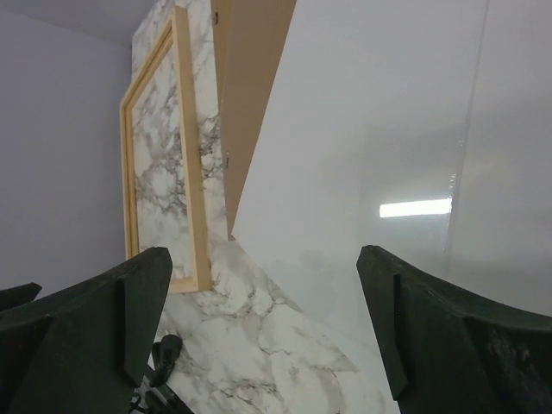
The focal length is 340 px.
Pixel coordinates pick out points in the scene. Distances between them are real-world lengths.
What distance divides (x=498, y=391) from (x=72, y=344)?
90 mm

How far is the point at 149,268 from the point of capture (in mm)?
125

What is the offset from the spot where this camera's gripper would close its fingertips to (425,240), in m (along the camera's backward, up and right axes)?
(-0.070, -0.001, 0.102)

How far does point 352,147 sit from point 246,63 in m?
0.20

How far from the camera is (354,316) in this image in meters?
0.26

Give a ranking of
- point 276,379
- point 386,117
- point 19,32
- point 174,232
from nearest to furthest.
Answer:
point 386,117
point 276,379
point 174,232
point 19,32

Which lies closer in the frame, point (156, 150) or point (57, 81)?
point (156, 150)

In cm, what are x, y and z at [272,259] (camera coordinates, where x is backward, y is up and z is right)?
(-34.8, -5.1, -0.6)

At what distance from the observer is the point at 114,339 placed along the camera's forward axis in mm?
98

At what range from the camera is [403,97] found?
0.762ft

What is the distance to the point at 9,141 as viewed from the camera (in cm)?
67.9

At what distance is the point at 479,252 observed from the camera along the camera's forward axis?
0.636 feet

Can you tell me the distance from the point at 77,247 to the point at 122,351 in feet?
2.48

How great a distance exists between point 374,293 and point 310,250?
173 millimetres

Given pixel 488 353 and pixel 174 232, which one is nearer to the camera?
pixel 488 353

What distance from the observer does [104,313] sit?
93mm

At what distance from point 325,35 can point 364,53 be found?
5.1 cm

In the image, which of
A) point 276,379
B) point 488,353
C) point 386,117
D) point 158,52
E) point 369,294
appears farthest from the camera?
point 158,52

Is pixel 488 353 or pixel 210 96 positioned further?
pixel 210 96

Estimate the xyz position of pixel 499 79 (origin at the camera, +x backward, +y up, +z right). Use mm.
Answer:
(-186, 72, 123)

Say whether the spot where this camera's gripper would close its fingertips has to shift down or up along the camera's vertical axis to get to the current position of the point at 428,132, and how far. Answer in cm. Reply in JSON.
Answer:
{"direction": "up", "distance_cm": 6.9}

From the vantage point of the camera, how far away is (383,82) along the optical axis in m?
0.24

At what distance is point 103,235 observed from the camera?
0.78 metres

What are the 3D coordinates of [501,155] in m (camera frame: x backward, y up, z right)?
(-0.185, 0.029, 0.123)

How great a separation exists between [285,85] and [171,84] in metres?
0.33

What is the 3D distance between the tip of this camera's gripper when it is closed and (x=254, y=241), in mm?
226

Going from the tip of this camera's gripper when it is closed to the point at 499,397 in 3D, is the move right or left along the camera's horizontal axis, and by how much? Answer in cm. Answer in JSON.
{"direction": "right", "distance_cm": 4.7}
